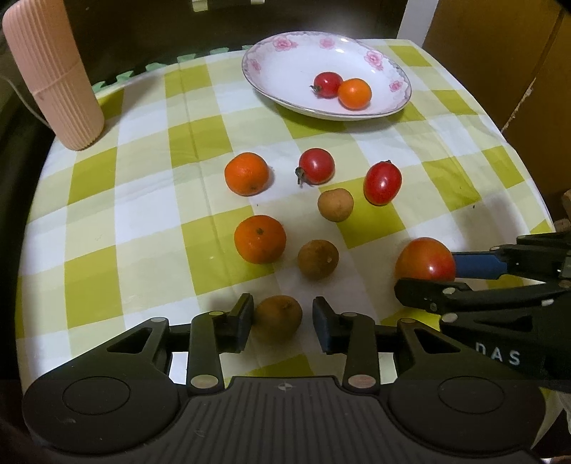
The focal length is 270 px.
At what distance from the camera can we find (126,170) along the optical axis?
20.6 centimetres

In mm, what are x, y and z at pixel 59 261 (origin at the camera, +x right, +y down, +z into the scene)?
(-191, 17, 165)

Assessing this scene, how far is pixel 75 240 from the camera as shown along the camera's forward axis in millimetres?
174

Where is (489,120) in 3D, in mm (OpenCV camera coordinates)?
(296, -175, 273)

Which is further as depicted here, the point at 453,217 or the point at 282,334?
the point at 453,217

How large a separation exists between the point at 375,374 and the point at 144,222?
7.45 inches

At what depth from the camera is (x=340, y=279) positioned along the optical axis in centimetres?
18.1

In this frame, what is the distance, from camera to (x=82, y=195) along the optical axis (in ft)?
0.631

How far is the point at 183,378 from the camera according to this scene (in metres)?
0.142

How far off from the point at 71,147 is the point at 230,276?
0.750 ft

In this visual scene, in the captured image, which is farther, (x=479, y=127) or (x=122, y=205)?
(x=479, y=127)

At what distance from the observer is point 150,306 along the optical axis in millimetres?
161

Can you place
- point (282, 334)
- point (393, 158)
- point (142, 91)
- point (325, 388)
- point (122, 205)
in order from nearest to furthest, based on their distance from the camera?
point (325, 388) → point (282, 334) → point (122, 205) → point (393, 158) → point (142, 91)

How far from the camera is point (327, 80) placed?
23.2 cm

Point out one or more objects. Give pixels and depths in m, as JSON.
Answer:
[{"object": "pale longan", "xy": [335, 204], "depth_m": 0.186}, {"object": "brown longan", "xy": [276, 317], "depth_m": 0.139}, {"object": "round cherry tomato", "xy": [316, 165], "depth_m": 0.197}, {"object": "oblong cherry tomato", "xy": [382, 183], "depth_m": 0.191}, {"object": "darker longan", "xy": [317, 258], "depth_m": 0.164}]

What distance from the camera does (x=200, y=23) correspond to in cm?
24.9

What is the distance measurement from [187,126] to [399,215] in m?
0.212

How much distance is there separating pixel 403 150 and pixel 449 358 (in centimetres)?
22.4
